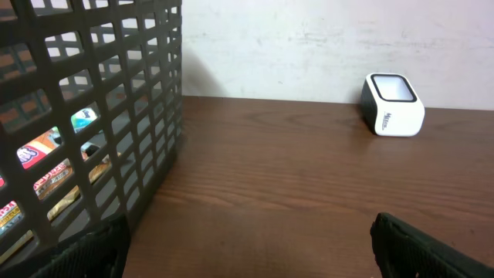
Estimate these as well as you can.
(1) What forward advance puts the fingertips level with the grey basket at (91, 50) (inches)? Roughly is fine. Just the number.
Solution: 4
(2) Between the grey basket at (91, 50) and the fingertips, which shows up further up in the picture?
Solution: the grey basket at (91, 50)
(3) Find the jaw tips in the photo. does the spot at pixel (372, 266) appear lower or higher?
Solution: lower
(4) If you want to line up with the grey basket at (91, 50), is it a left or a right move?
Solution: left
